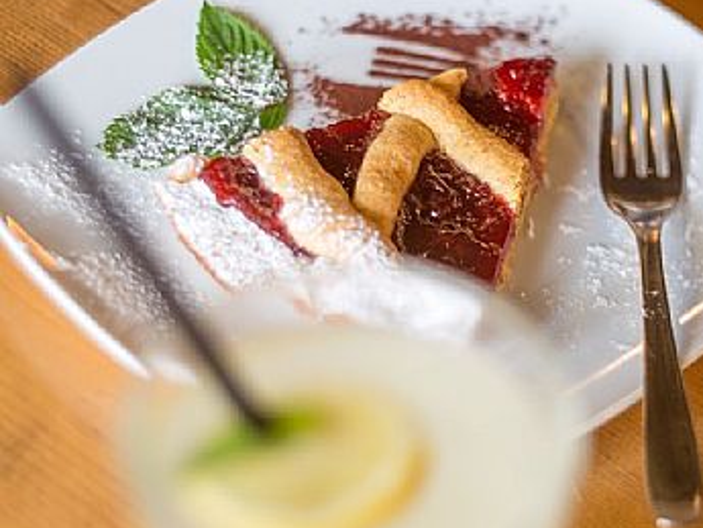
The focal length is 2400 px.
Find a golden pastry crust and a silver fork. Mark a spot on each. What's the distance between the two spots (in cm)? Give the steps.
Golden pastry crust: pixel (463, 139), depth ~ 76.9 cm
Silver fork: pixel (657, 317), depth ~ 71.2 cm
Offset in the image plane ~ 8.0 cm
Depth offset = 76.9 - 71.2 = 5.7 cm
Distance = sqrt(offset in the image plane**2 + depth offset**2) = sqrt(8.0**2 + 5.7**2) = 9.8 cm
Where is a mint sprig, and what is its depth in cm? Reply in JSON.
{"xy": [210, 104], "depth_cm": 78.3}
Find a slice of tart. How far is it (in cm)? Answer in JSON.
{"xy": [396, 176], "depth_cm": 75.4}
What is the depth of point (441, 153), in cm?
77.4
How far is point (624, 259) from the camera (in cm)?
74.5
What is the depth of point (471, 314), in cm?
55.7
